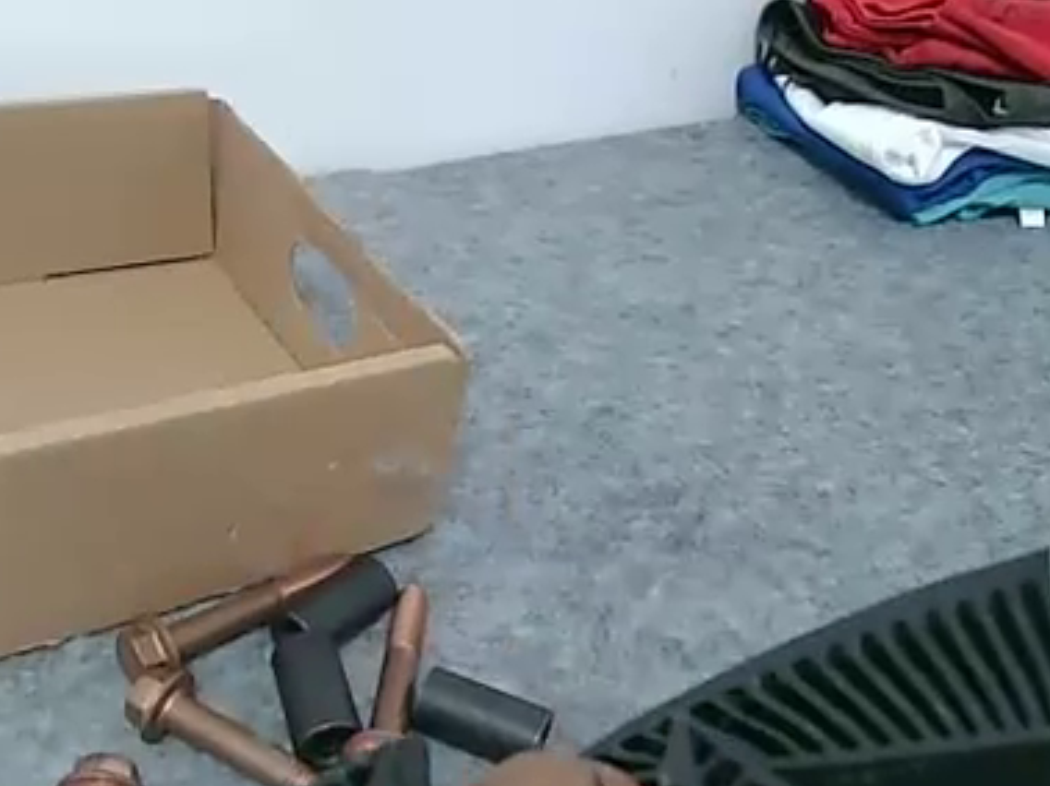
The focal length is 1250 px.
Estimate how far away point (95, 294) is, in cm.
46.9
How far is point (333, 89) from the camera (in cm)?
56.0
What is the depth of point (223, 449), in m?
0.33
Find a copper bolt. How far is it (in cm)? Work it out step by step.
Position in the image: (164, 707)
Opposite edges: (128, 691), (288, 752)
Size in the image = √((288 − 128)² + (752 − 691)²) = 171 px
True size ≈ 4.3 cm
Depth = focal length × true size ÷ size in the image = 1250 × 4.3 ÷ 171 = 31.4 cm
